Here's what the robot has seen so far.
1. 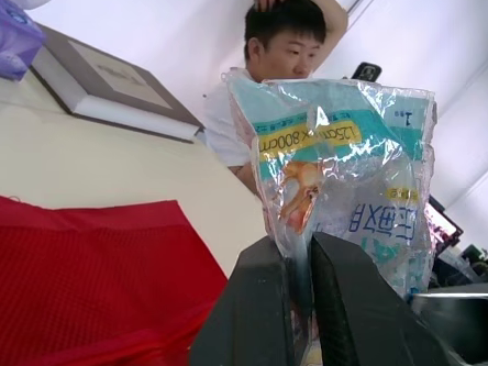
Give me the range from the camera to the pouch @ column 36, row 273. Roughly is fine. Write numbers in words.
twenty-six centimetres
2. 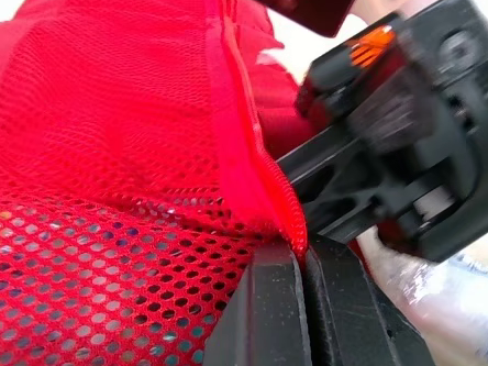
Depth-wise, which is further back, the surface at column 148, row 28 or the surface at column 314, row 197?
the surface at column 148, row 28
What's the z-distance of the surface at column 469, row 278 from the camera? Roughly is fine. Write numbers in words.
fourteen centimetres
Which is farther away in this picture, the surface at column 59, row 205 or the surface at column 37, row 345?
the surface at column 59, row 205
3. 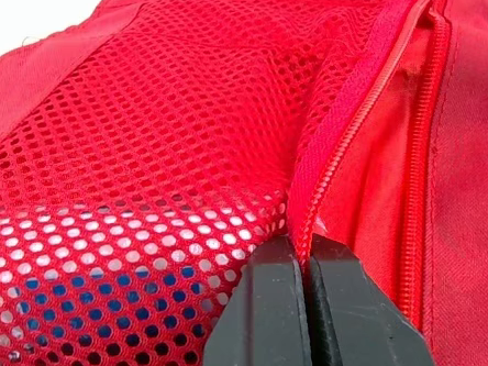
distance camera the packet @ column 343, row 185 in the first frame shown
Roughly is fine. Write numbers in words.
ten centimetres
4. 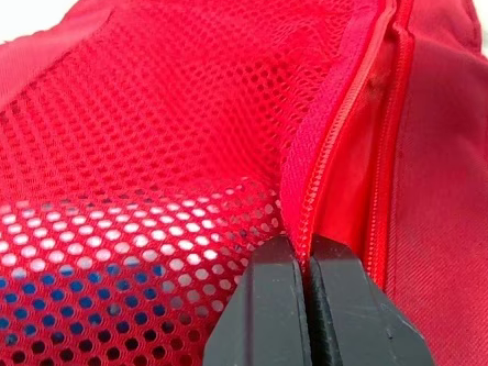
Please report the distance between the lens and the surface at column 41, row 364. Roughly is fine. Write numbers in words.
eight centimetres
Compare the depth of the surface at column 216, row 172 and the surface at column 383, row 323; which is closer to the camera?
the surface at column 383, row 323
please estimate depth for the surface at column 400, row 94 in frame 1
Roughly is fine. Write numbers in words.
eleven centimetres
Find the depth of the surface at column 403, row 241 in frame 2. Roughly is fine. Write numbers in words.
eleven centimetres
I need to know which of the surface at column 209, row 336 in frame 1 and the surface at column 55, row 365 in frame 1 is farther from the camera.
the surface at column 55, row 365 in frame 1
